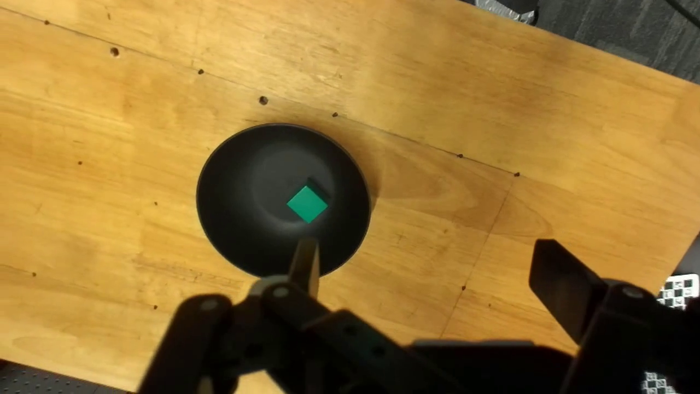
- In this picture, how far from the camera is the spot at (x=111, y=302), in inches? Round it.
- 20 inches
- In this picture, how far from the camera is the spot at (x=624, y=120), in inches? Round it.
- 17 inches
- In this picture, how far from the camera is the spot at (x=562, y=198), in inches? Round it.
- 18 inches
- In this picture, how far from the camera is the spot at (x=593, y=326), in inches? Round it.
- 4 inches
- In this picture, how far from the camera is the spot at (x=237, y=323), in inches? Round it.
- 4 inches
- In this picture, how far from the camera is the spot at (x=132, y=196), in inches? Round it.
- 18 inches
